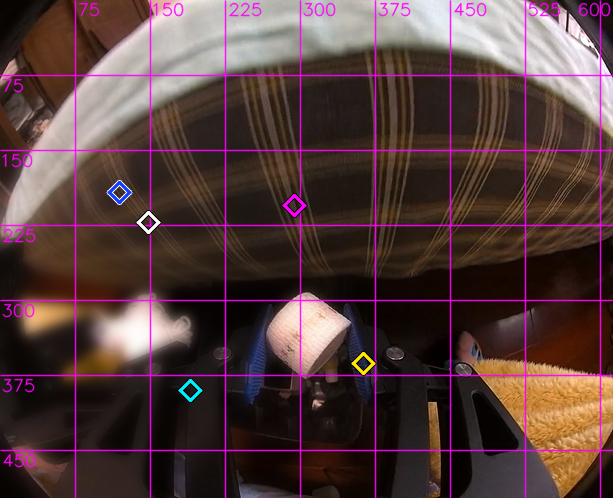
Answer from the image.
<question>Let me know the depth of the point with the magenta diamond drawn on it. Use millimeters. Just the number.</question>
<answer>99</answer>
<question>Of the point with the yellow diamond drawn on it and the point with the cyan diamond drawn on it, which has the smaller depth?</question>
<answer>point with the cyan diamond drawn on it</answer>
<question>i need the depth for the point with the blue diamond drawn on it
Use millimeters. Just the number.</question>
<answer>91</answer>
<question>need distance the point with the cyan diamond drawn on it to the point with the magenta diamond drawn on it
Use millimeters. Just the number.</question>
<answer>80</answer>
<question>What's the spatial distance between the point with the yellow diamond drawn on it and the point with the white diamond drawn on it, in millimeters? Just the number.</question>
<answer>126</answer>
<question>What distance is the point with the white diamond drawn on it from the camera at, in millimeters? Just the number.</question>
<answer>109</answer>
